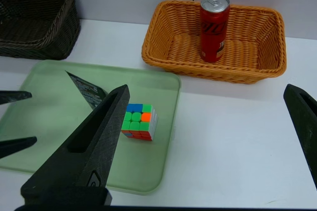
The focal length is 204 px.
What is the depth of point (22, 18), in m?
0.596
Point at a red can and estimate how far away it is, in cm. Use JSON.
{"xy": [214, 28], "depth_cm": 40.4}
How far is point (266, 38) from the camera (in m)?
0.493
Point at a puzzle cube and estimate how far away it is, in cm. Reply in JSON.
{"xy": [139, 122], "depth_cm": 38.1}
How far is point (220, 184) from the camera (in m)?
0.379
